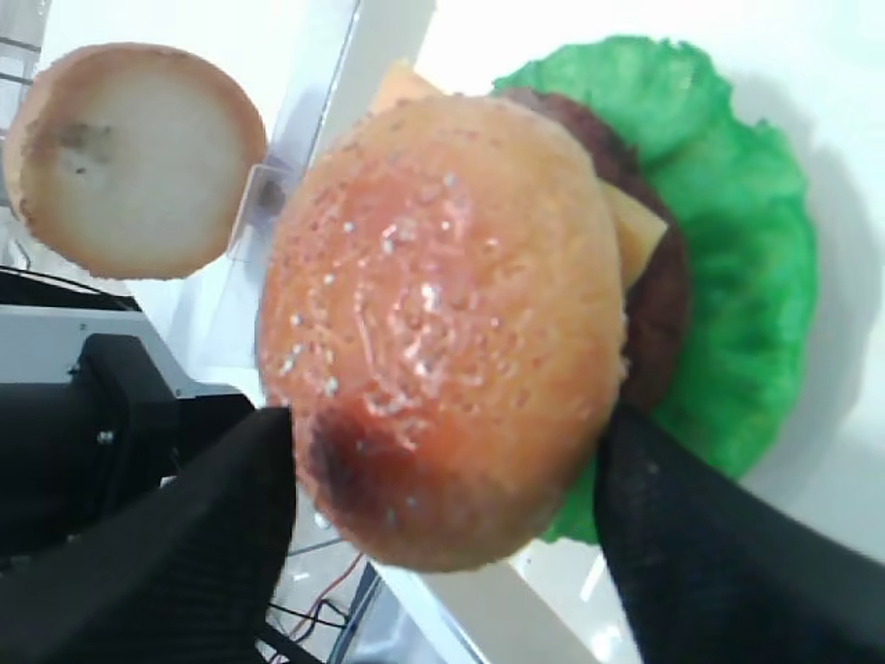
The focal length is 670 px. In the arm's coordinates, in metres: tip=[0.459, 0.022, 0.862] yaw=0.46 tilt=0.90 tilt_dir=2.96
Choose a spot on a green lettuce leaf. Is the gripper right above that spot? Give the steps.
Green lettuce leaf: at (729, 179)
Spot straight below the gripper: (444, 449)
Error right in the image ≈ 0.035 m
Error up in the image ≈ 0.053 m
Image right, in the arm's axes = (cos(yaw), sin(yaw)) = (cos(0.46), sin(0.46)) = (0.896, 0.444)
Image up, in the arm's axes = (-sin(yaw), cos(yaw)) = (-0.444, 0.896)
Move = error right × image right + error up × image up = 0.035 × (0.896, 0.444) + 0.053 × (-0.444, 0.896) = (0.008, 0.063) m
New position = tip + move = (0.459, 0.022) + (0.008, 0.063) = (0.467, 0.085) m
Distance to move = √(0.008² + 0.063²) = 0.064 m
Lined up (within 0.02 m)? 0.064 ≥ 0.02, so no
